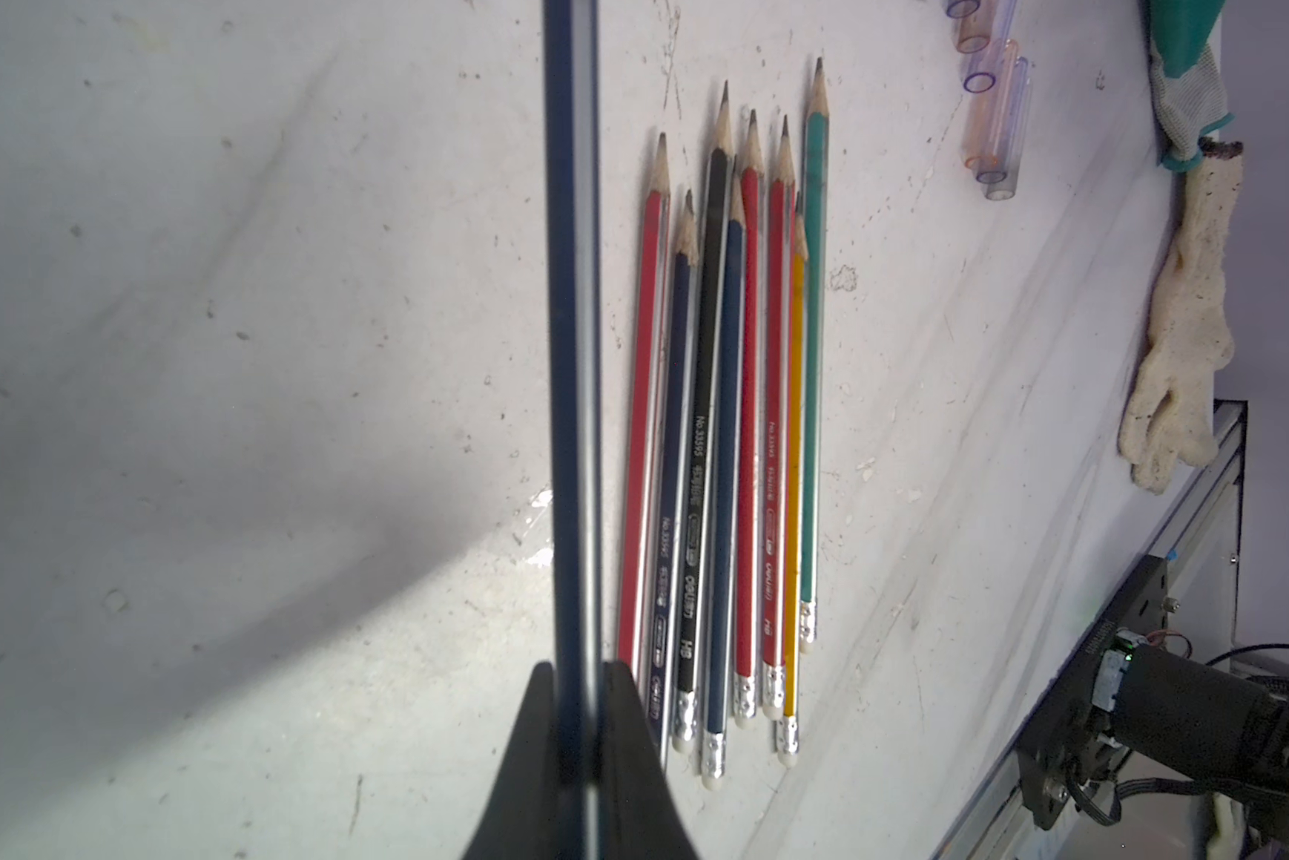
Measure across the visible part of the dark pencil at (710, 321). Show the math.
Physical size ≈ 18.9 cm
Opposite edges: (683, 751), (725, 87)
Size in the image = √((725 - 683)² + (751 - 87)²) = 665 px
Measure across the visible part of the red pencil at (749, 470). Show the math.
Physical size ≈ 18.6 cm
Opposite edges: (746, 723), (754, 110)
Size in the image = √((754 - 746)² + (723 - 110)²) = 613 px
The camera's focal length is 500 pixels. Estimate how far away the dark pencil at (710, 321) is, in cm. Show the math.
Distance = focal length · physical size / size in the image = 500 · 18.9 / 665 = 14.2 cm
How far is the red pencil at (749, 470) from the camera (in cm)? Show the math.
Distance = focal length · physical size / size in the image = 500 · 18.6 / 613 = 15.2 cm
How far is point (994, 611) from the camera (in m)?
0.261
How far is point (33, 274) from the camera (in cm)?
8.4
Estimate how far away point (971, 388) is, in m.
0.230
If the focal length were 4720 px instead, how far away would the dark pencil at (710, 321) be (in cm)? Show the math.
Distance = focal length · physical size / size in the image = 4720 · 18.9 / 665 = 134.1 cm
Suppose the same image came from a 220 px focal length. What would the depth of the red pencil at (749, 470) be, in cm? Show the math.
Distance = focal length · physical size / size in the image = 220 · 18.6 / 613 = 6.7 cm
